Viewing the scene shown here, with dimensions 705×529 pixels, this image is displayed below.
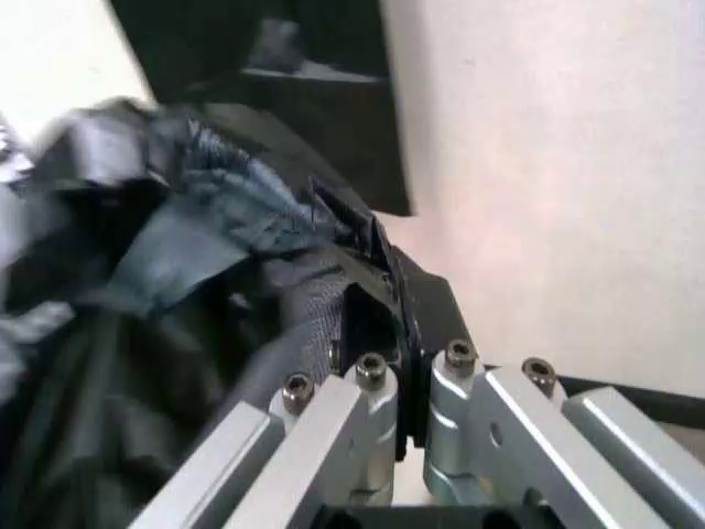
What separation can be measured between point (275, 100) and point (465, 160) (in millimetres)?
221

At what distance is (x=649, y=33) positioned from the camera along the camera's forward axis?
286mm

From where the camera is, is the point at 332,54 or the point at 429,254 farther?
the point at 429,254

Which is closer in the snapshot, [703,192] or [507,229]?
[703,192]

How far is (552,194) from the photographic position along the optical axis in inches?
15.48

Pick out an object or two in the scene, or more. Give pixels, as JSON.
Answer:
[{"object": "black film", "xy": [187, 277]}]

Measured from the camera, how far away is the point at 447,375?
94 mm

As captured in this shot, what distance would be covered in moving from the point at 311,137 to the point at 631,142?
1.063ft

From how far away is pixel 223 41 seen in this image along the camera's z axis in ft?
1.217

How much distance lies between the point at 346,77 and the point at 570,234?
0.949 ft

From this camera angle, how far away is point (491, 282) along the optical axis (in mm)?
498

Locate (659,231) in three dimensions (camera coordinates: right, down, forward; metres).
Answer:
(0.329, -0.027, 0.375)

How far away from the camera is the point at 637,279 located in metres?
0.415

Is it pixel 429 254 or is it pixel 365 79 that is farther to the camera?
pixel 429 254

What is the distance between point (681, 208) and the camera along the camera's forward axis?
1.159 feet

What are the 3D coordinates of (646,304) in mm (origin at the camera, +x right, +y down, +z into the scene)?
(362, 36, 431)

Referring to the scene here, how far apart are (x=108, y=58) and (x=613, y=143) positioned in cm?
63.2

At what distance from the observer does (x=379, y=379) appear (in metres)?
0.091
